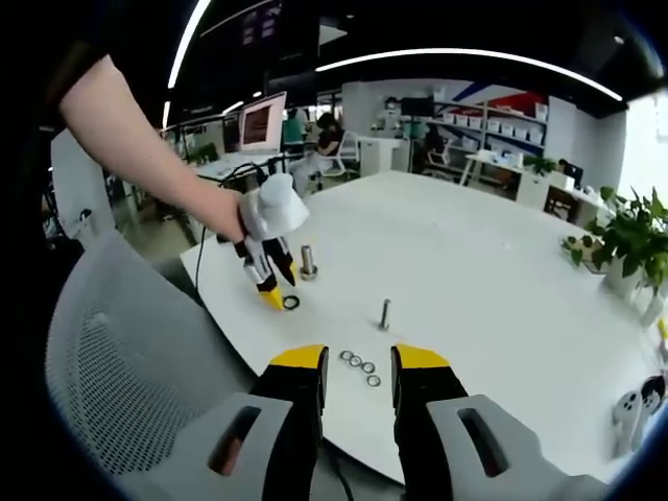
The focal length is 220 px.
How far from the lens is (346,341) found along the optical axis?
298 millimetres

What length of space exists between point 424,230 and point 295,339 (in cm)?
44.7

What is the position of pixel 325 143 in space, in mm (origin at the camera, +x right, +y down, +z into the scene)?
(-332, -1334, 2556)

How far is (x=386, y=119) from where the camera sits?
4787 mm

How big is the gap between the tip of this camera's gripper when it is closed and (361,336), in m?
0.193

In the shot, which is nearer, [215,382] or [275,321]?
[215,382]

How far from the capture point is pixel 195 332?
0.855ft

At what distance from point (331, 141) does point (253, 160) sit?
2.063m

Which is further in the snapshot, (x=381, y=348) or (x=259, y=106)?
(x=259, y=106)

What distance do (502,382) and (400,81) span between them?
6.357 meters

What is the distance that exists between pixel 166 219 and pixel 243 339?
3819 millimetres

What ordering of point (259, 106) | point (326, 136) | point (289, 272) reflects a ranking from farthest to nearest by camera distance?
point (326, 136) → point (259, 106) → point (289, 272)

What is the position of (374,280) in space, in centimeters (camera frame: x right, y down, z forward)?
(4.3, 5.9, 41.6)

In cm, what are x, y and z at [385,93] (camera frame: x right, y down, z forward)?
(91.4, -416.1, 479.0)

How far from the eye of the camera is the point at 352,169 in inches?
158.37

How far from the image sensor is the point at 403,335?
304mm

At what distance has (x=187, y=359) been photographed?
0.652 feet

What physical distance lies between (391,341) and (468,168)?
3.232 meters

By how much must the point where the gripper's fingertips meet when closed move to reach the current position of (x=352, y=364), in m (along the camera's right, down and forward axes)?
(-0.010, 0.098, 0.137)

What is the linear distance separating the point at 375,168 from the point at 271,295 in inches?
146.23

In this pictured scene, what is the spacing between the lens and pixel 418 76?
4.222 meters

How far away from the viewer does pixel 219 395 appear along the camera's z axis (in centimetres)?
20.0

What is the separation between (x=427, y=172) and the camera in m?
4.249

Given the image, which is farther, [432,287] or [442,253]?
[442,253]

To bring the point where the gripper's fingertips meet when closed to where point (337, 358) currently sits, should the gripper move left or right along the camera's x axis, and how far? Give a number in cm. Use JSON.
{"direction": "left", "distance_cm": 3.0}

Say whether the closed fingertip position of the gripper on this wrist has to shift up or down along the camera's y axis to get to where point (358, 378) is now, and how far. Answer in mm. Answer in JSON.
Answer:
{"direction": "down", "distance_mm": 110}

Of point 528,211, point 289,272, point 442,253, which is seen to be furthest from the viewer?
point 528,211
